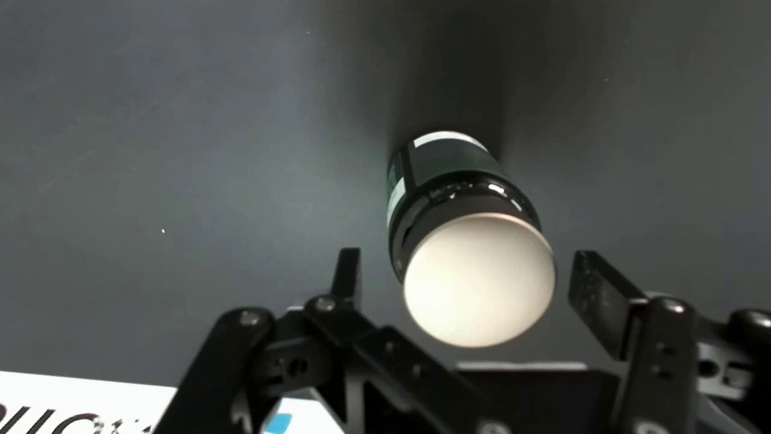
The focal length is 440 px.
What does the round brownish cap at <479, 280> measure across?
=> About 53 mm across.
